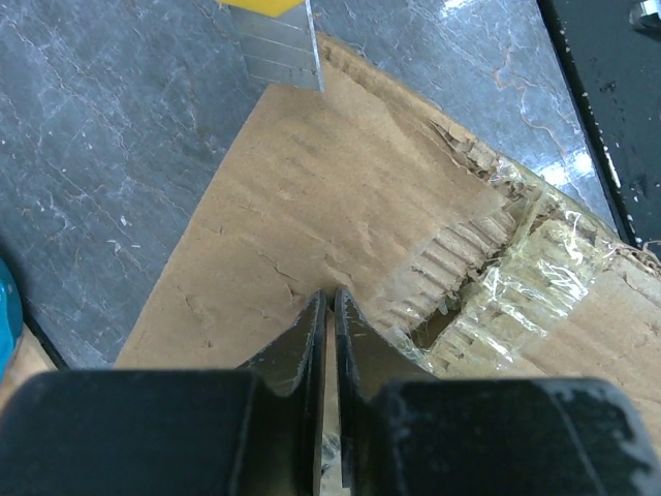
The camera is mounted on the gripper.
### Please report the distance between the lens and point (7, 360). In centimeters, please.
35cm

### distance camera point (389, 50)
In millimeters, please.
283mm

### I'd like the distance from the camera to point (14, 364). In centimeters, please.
38cm

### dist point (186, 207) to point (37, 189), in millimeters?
134mm

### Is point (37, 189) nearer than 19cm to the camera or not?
no

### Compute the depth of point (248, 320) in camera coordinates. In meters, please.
0.14m

